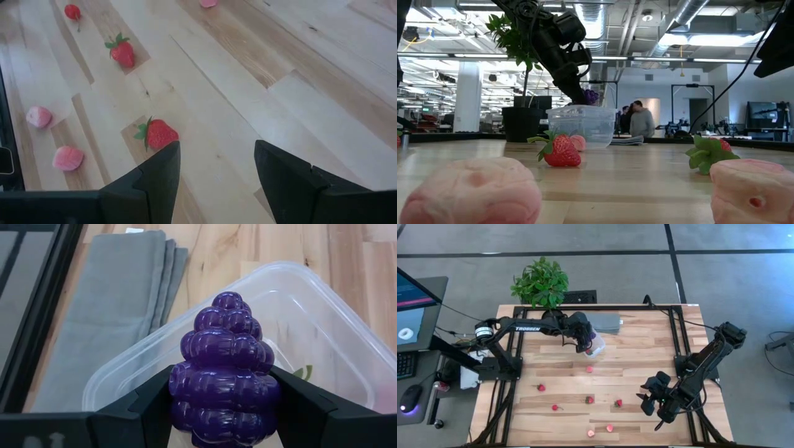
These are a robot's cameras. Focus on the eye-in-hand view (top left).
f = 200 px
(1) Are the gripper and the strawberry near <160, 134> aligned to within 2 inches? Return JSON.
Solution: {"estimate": false}
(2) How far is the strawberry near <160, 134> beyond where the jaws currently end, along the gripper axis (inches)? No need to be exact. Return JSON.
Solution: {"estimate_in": 4}
